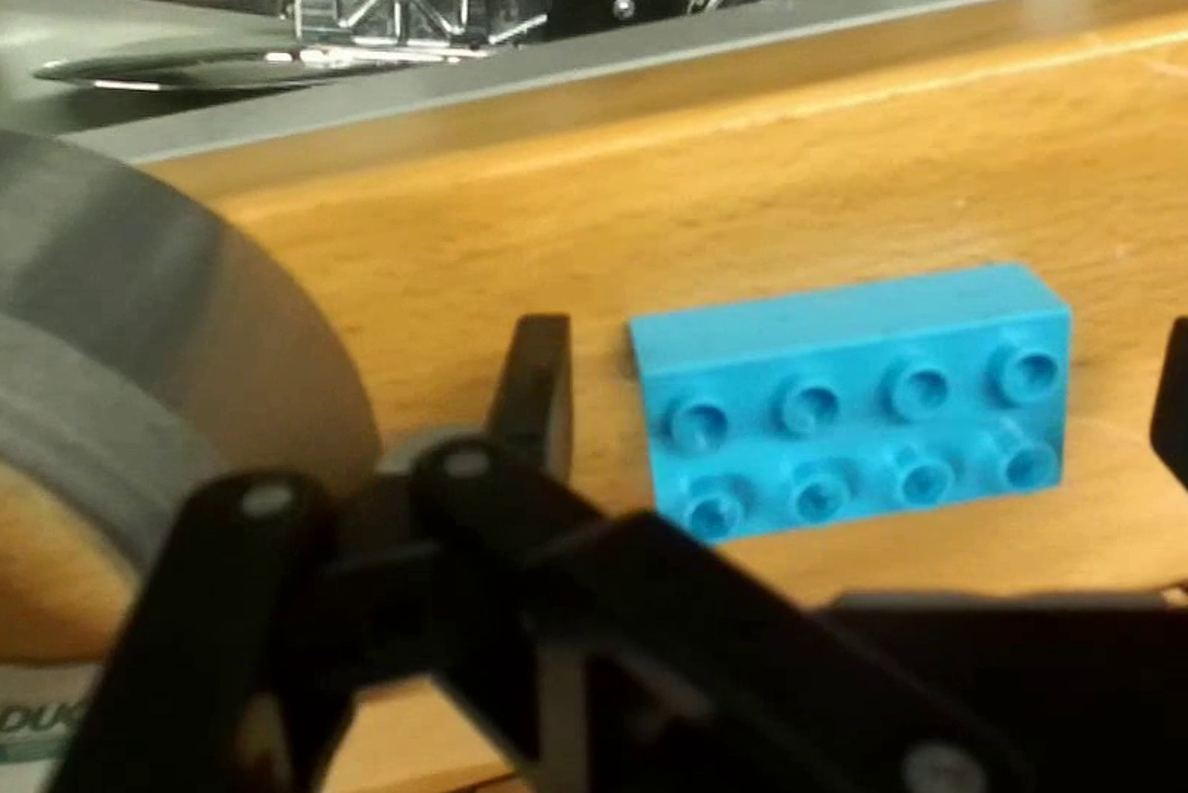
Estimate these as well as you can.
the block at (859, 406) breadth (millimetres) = 35
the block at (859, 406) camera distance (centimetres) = 16.0
